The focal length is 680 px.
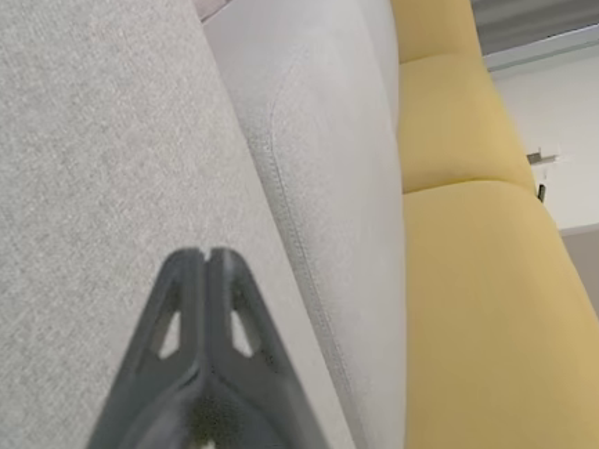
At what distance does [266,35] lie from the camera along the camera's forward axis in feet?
2.999

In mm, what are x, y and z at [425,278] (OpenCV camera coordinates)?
(249, 108, 1415)

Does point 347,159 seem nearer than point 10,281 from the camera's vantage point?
No

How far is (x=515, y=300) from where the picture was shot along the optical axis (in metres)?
1.282

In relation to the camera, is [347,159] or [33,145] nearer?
[33,145]

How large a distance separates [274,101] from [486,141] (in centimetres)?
131.4

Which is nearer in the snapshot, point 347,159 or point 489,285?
point 347,159

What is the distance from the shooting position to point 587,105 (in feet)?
8.978

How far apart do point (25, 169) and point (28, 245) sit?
24 mm

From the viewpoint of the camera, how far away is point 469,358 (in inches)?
45.75

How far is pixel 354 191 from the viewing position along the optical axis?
0.905 meters

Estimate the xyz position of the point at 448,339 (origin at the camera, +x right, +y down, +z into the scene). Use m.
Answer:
(0.254, 0.198, 1.218)

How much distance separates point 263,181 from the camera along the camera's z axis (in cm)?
65.5

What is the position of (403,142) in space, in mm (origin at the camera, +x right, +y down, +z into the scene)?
(298, -241, 2046)

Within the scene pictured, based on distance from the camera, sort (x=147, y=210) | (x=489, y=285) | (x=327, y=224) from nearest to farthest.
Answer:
(x=147, y=210), (x=327, y=224), (x=489, y=285)

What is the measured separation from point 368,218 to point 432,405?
1.119ft

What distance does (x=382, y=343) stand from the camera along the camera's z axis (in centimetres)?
86.6

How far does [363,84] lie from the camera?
1233 millimetres

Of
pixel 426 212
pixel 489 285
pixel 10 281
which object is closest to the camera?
pixel 10 281

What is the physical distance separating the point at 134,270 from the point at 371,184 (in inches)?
31.65

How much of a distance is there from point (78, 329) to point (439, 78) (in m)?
2.467

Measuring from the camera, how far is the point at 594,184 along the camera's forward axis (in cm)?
219.3

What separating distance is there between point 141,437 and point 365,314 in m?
0.761
